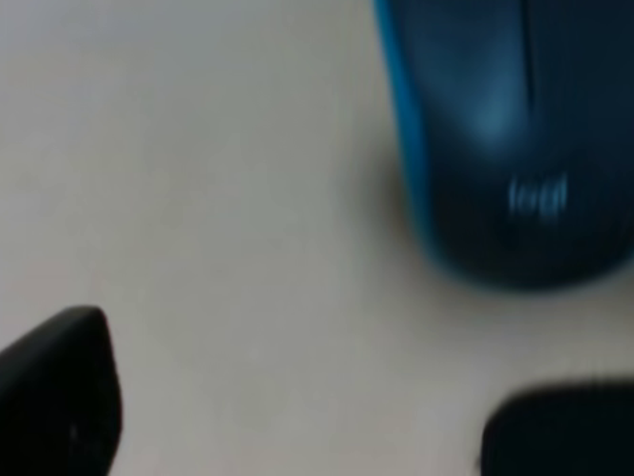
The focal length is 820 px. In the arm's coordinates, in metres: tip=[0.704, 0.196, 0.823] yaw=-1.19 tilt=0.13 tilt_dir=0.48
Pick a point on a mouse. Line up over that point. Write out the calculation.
Mouse: at (523, 56)
Where the gripper would land: (440, 248)
Offset right in the picture ≈ 0.015 m
Offset up in the picture ≈ 0.038 m
Picture right, in the arm's axes = (cos(yaw), sin(yaw)) = (cos(-1.19), sin(-1.19)) = (0.372, -0.928)
Picture up, in the arm's axes = (-sin(yaw), cos(yaw)) = (0.928, 0.372)
Move = offset right × picture right + offset up × picture up = 0.015 × (0.372, -0.928) + 0.038 × (0.928, 0.372) = (0.041, 0.000) m
Goal = tip + move = (0.704, 0.196) + (0.041, 0.000) = (0.745, 0.196) m
Distance to move = √(0.041² + 0.000²) = 0.041 m
Lined up before moving (within 0.02 m)? 0.041 ≥ 0.02, so no
